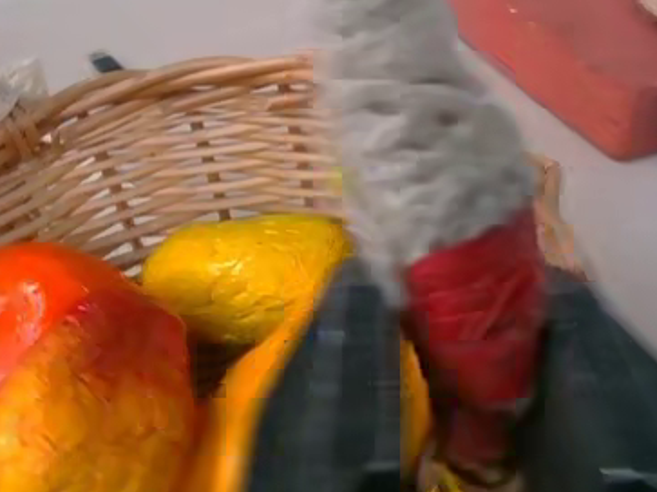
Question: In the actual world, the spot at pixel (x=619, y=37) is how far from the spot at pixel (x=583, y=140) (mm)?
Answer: 68 millimetres

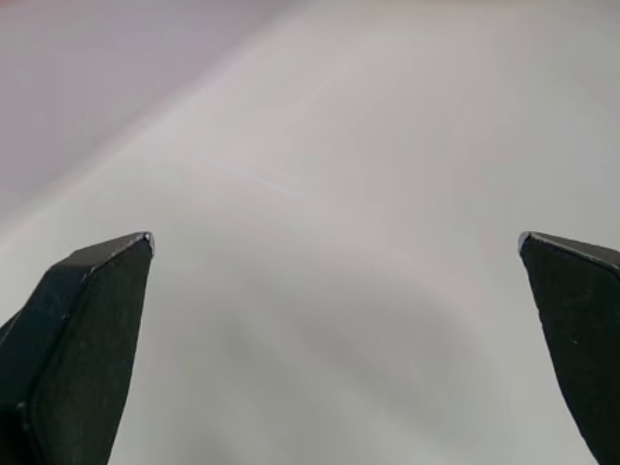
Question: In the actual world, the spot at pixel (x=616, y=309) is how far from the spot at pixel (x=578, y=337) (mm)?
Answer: 11 millimetres

